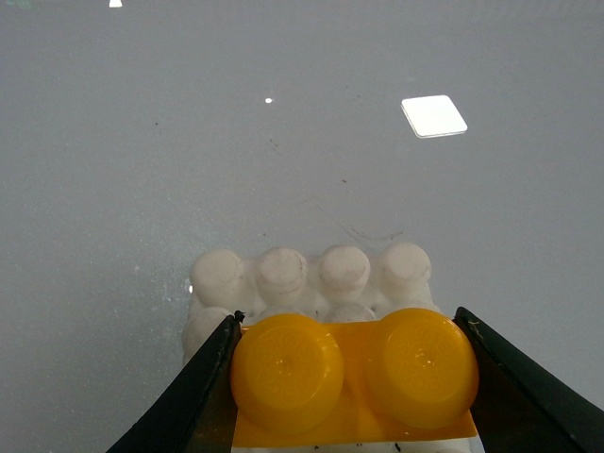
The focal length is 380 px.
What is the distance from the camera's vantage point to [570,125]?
11.73 inches

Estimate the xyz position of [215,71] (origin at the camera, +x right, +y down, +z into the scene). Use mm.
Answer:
(-75, -140, 326)

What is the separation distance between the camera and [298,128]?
285 millimetres

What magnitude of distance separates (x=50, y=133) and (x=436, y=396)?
1.014 ft

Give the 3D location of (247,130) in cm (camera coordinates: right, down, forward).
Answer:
(-4.0, -7.6, 28.2)

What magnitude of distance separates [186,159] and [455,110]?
21.3cm

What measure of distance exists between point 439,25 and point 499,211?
0.246 meters

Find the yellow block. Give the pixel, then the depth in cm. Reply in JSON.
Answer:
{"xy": [354, 368], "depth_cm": 9.0}

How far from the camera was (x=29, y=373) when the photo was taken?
181mm

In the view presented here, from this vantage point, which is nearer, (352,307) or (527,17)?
(352,307)

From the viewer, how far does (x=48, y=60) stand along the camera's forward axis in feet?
1.077

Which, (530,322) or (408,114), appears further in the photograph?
(408,114)

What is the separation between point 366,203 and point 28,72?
0.308 m

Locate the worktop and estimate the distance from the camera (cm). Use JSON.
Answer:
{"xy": [283, 141], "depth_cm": 27.6}

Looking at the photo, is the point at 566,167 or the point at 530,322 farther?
the point at 566,167

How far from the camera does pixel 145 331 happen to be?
0.193m

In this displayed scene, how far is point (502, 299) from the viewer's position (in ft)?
0.681

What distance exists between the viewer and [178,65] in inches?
12.99

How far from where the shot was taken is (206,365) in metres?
0.079
